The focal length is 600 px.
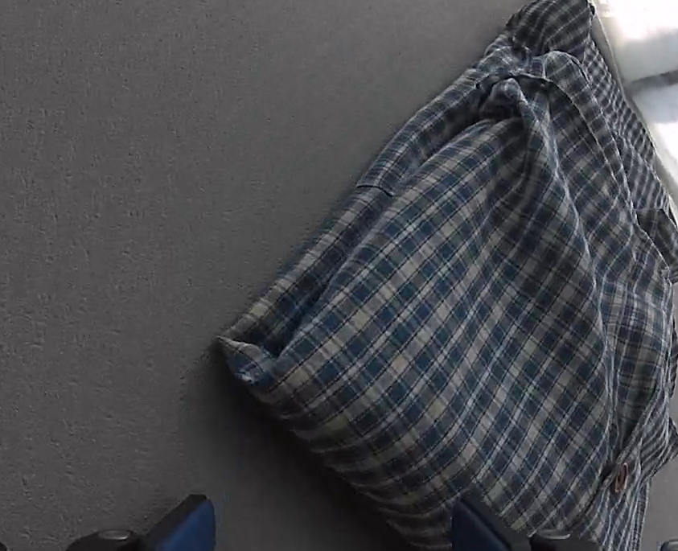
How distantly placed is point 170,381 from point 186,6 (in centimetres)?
13.0

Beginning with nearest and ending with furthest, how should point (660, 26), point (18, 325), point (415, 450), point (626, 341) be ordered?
point (18, 325), point (415, 450), point (626, 341), point (660, 26)

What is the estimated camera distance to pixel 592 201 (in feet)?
0.978

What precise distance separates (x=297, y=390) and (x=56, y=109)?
107 mm

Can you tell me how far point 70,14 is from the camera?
0.535 feet

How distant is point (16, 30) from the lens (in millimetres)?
149

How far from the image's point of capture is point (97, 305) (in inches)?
6.06

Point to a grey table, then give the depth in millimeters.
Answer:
(14,144), 144 millimeters

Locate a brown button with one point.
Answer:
[621,475]

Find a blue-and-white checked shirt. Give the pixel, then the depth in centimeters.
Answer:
(478, 297), 22.6 centimeters

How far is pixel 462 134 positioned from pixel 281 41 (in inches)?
3.47

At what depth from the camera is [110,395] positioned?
0.494 feet

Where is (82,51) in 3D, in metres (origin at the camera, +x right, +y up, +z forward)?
(-0.077, 0.071, 0.164)

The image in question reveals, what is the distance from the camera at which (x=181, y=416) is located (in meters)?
0.164

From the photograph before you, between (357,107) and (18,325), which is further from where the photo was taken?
(357,107)

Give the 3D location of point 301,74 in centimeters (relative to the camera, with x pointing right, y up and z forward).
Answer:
(-1.4, 7.9, 22.9)

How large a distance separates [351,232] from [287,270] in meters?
0.028

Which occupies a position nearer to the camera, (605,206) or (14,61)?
(14,61)

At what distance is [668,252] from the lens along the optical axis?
385 mm

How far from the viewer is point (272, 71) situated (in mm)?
218
